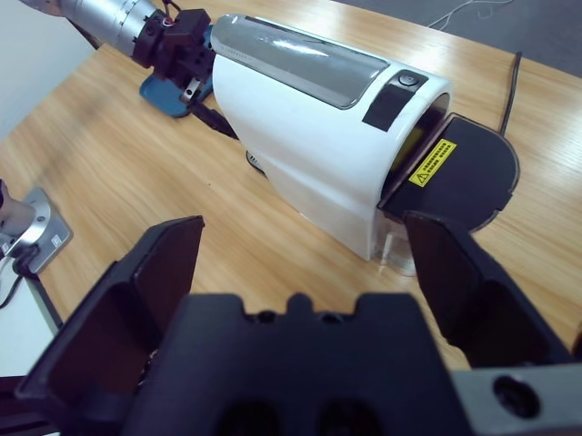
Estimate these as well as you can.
How much distance separates the camera from the machine at 309,136?
a. 315 mm
b. 479 mm
c. 207 mm
d. 136 mm
c.
Now determine: the spot at pixel 543,306 or the spot at pixel 59,282, which is farther from the camera?
a. the spot at pixel 543,306
b. the spot at pixel 59,282
b.
Which one's further back, the spot at pixel 28,125 or the spot at pixel 396,142?
a. the spot at pixel 396,142
b. the spot at pixel 28,125
b.
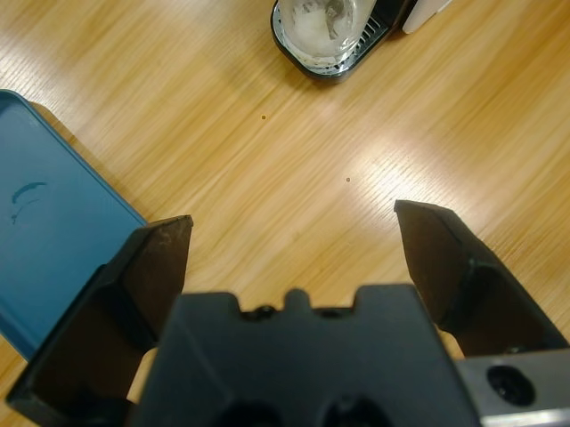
How much distance separates the camera from the spot at pixel 107,95?
a. 116 mm
b. 243 mm
b.
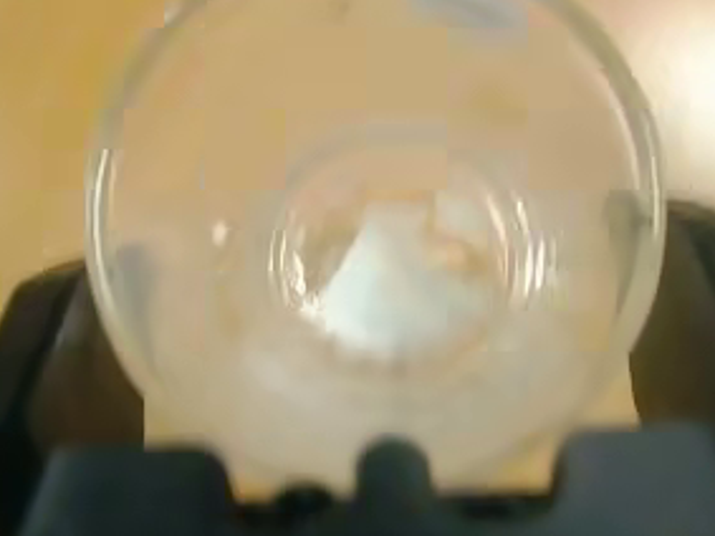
How much distance separates the camera from the spot at pixel 51,352?
a. 263 mm
b. 156 mm
c. 92 mm
d. 444 mm
c.
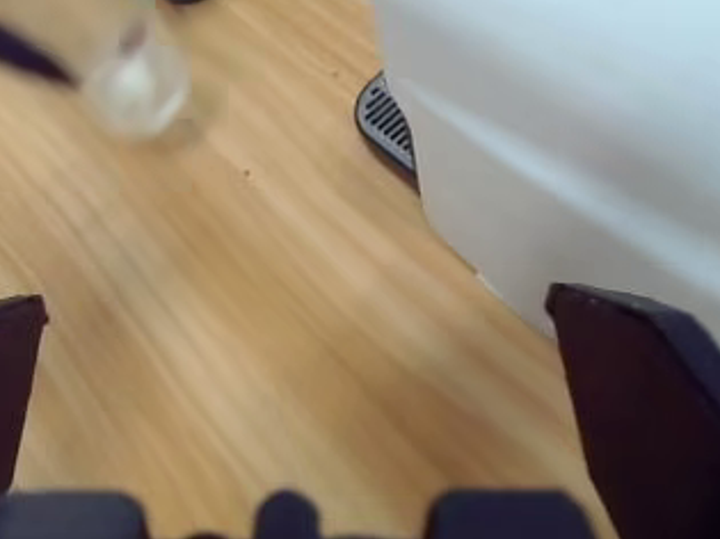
How much distance separates the camera from the machine at 632,53?
a. 215 mm
b. 92 mm
c. 330 mm
d. 141 mm
a.
